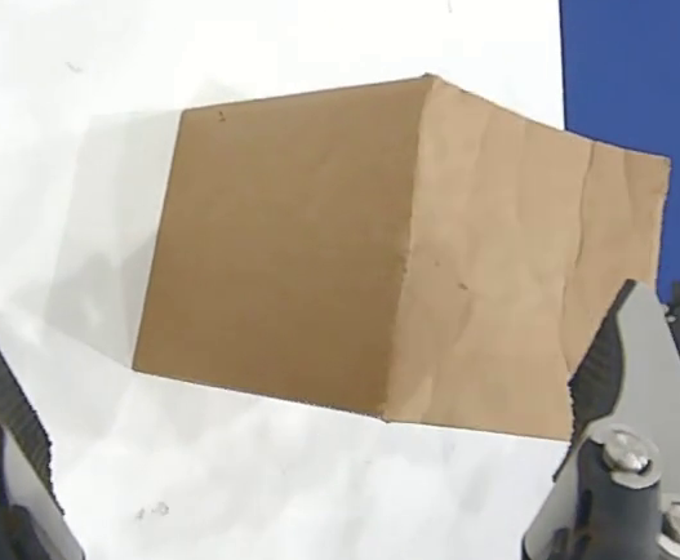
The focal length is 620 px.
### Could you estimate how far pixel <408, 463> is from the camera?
0.350 metres

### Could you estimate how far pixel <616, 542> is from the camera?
0.075 metres

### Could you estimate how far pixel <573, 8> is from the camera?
1.052 metres

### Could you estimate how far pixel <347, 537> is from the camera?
0.293 metres

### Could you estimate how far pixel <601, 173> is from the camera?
0.170 metres

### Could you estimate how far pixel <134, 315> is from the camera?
0.174 metres

